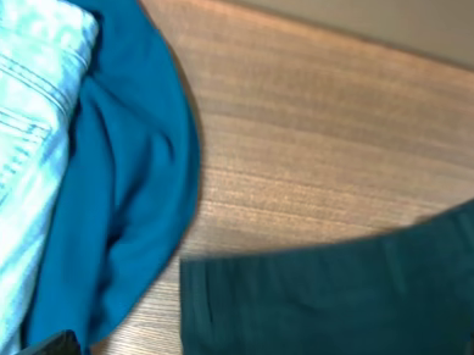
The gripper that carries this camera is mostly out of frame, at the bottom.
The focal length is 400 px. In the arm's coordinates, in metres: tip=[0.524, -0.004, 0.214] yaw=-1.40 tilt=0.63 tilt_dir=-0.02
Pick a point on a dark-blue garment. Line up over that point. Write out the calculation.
Dark-blue garment: at (127, 193)
Going straight down, the gripper lands at: (234, 298)
Error right in the picture ~ -0.082 m
Error up in the picture ~ 0.076 m
Picture right, in the arm's axes = (cos(yaw), sin(yaw)) = (cos(-1.40), sin(-1.40)) = (0.170, -0.985)
Picture up, in the arm's axes = (-sin(yaw), cos(yaw)) = (0.985, 0.170)
Move = error right * picture right + error up * picture up = -0.082 * (0.170, -0.985) + 0.076 * (0.985, 0.170) = (0.061, 0.094) m
New position = tip + move = (0.524, -0.004) + (0.061, 0.094) = (0.585, 0.090) m
Distance to move = sqrt(0.061**2 + 0.094**2) = 0.112 m
Lined up before the move (within 0.02 m)? 0.112 >= 0.02, so no
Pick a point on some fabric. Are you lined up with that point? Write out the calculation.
Fabric: at (328, 327)
Going straight down, the gripper lands at: (234, 298)
Error right in the picture ~ 0.076 m
Error up in the picture ~ -0.023 m
Picture right, in the arm's axes = (cos(yaw), sin(yaw)) = (cos(-1.40), sin(-1.40)) = (0.170, -0.985)
Picture up, in the arm's axes = (-sin(yaw), cos(yaw)) = (0.985, 0.170)
Move = error right * picture right + error up * picture up = 0.076 * (0.170, -0.985) + (-0.023) * (0.985, 0.170) = (-0.010, -0.079) m
New position = tip + move = (0.524, -0.004) + (-0.010, -0.079) = (0.514, -0.083) m
Distance to move = sqrt((-0.010)**2 + (-0.079)**2) = 0.080 m
Lined up (within 0.02 m)? 0.080 >= 0.02, so no
